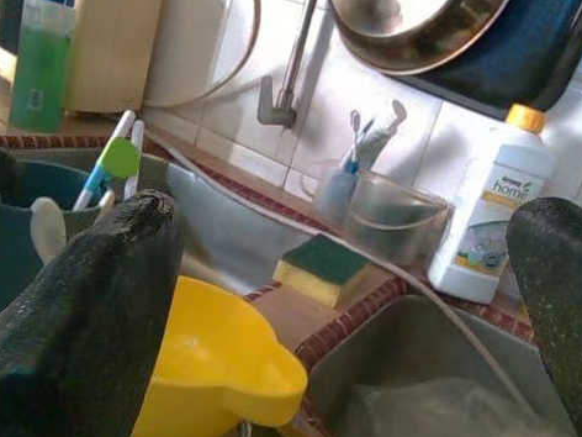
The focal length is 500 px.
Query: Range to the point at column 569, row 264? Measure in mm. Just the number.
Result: 79
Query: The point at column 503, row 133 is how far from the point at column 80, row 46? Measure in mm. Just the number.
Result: 582
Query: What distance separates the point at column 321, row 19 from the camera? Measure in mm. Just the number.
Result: 694
